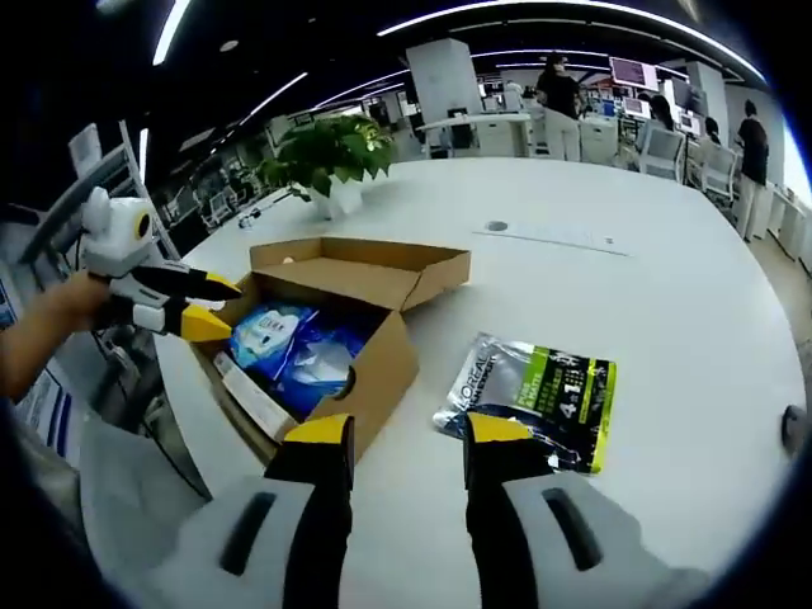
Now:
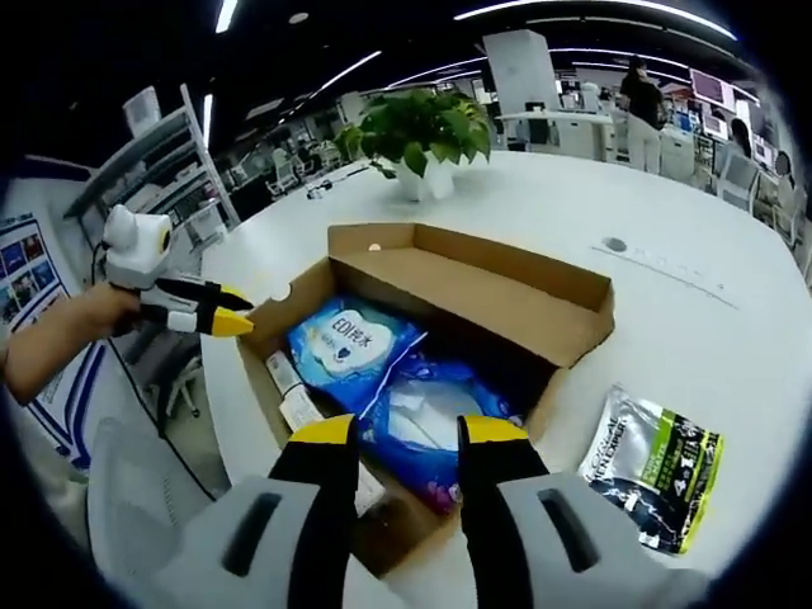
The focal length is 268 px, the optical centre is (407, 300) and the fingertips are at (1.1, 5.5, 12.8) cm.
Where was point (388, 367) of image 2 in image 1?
[292, 339]
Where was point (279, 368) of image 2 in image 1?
[223, 363]
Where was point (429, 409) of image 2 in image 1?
[321, 362]
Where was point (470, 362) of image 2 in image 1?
[347, 324]
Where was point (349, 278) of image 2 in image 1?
[269, 287]
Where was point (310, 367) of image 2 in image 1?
[244, 356]
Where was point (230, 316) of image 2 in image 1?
[198, 315]
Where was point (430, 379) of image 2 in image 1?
[321, 341]
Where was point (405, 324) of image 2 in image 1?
[304, 308]
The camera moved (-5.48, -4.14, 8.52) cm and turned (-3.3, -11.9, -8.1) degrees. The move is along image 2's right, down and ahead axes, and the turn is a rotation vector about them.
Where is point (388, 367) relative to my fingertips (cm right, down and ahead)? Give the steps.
In image 1: (292, 339)
Lens distortion: small
Without the rotation = (292, 339) rotated by (3.3, 11.9, 8.1) degrees = (351, 310)
Shift in y = 310 - 367 = -57 px
Pixels from centre = 310 - 300 = 10 px
Depth = (focal length * move down - pixels from centre * move ahead) / shift = (268 * (-4.14) - 10 * 8.52) / (-57) = (-1109.52 - 85.2) / (-57) = -1194.72 / (-57) = 21.0 cm
Right of the camera: about -1.5 cm
Down from the camera: about 5.5 cm
From the fingertips = (right, down, depth) - fingertips = (-1.5, 5.5, 21.0) - (1.1, 5.5, 12.8) = (-2.6, 0.0, 8.2) cm
If I closed now, would that point be between the fingertips? no
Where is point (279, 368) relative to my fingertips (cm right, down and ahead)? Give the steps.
In image 1: (223, 363)
Lens distortion: large, but it has little effect on this depth
Without the rotation = (223, 363) rotated by (3.3, 11.9, 8.1) degrees = (292, 321)
Shift in y = 321 - 368 = -47 px
Pixels from centre = 321 - 300 = 21 px
Depth = (focal length * move down - pixels from centre * move ahead) / shift = (268 * (-4.14) - 21 * 8.52) / (-47) = (-1109.52 - 178.92) / (-47) = -1288.44 / (-47) = 27.4 cm
Right of the camera: about -14.5 cm
Down from the camera: about 7.8 cm
From the fingertips = (right, down, depth) - fingertips = (-14.5, 7.8, 27.4) - (1.1, 5.5, 12.8) = (-15.6, 2.3, 14.6) cm
If I closed now, would that point be between the fingertips? no
